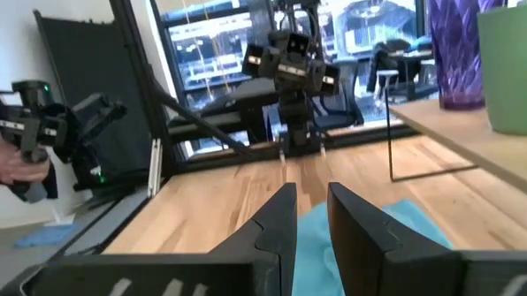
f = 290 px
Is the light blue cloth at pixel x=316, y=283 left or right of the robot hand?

Right.

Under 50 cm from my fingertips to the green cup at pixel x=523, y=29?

Yep.

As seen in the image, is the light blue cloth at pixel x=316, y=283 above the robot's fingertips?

Nope.

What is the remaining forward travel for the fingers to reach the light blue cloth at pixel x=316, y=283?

16 cm.

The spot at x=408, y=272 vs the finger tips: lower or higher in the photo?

Lower.

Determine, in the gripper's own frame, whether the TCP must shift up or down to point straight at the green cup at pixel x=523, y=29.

Up.

